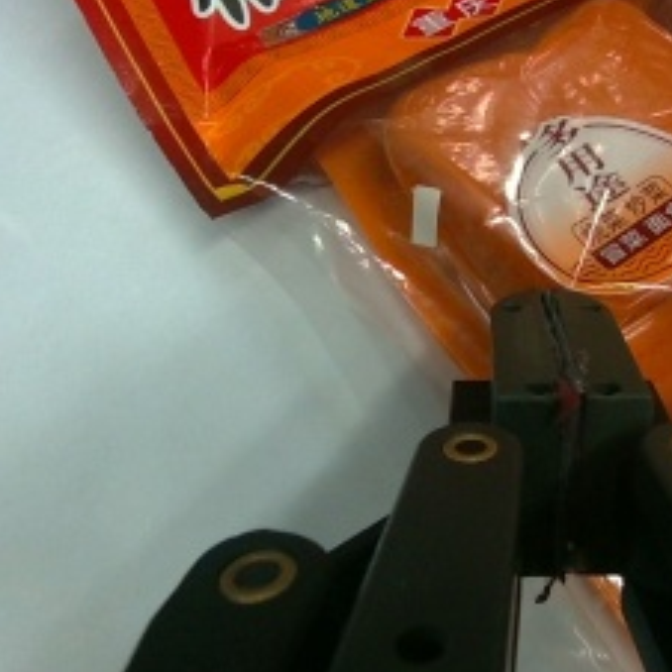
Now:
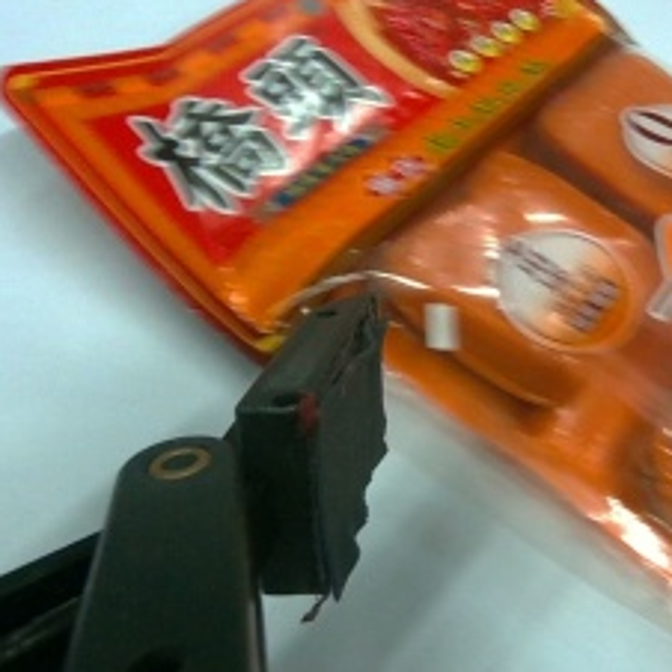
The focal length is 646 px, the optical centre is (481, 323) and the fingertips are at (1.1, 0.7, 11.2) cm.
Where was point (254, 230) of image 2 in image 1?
[258, 53]
